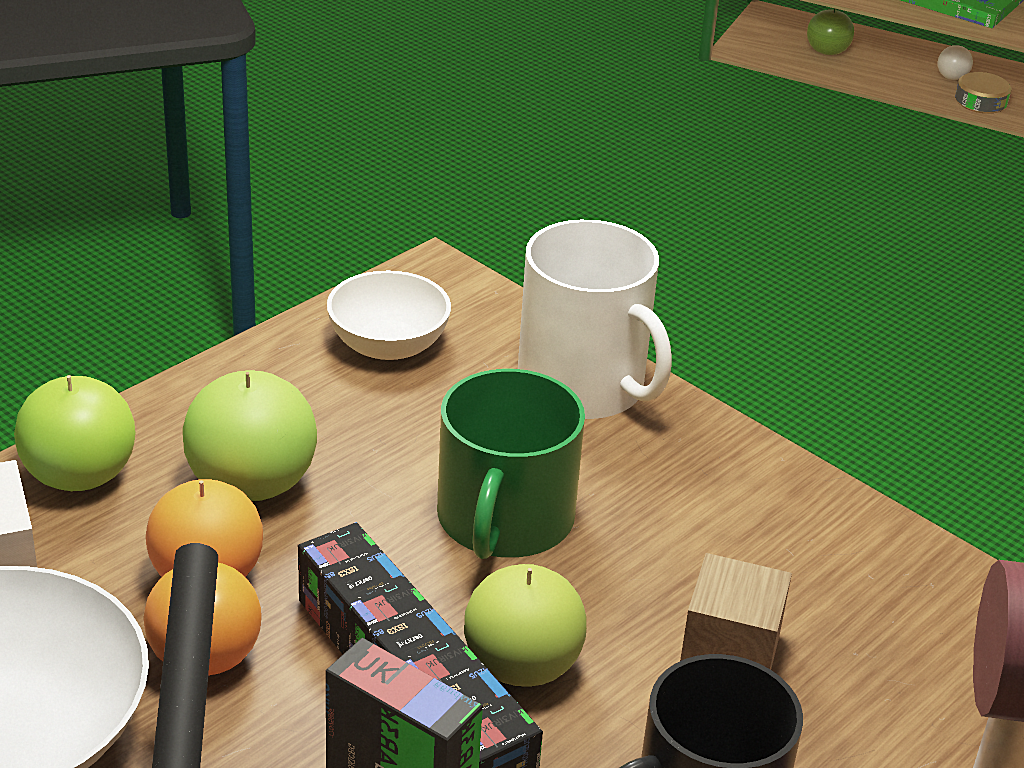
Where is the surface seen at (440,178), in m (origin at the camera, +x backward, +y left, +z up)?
(-2.664, 0.105, 0.303)

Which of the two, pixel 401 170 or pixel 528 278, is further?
pixel 401 170

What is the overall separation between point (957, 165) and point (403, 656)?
2.025 m

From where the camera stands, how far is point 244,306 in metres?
2.196

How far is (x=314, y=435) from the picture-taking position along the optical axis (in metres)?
1.107

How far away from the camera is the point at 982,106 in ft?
9.515

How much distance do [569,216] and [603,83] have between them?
42.3cm

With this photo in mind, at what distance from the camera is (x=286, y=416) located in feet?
3.559

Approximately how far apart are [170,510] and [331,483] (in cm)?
14.0

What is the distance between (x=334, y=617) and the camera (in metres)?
1.012

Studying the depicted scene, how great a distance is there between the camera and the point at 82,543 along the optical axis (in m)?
1.082

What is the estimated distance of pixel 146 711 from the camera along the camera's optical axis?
3.209ft

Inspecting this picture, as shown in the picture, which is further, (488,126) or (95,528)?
(488,126)

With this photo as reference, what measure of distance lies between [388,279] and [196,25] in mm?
828

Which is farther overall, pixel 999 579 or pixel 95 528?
pixel 95 528

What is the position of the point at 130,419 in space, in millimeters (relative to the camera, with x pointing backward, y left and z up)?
(-1109, 234, -22)

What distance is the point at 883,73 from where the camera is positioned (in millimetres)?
3007
